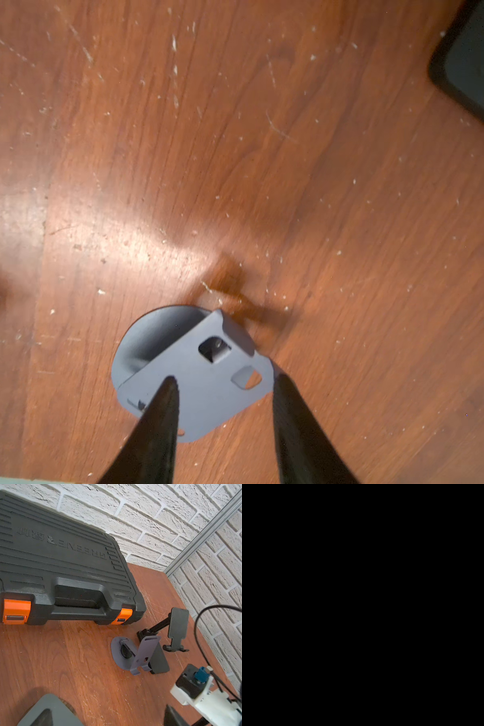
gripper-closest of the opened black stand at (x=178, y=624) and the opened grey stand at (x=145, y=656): opened grey stand
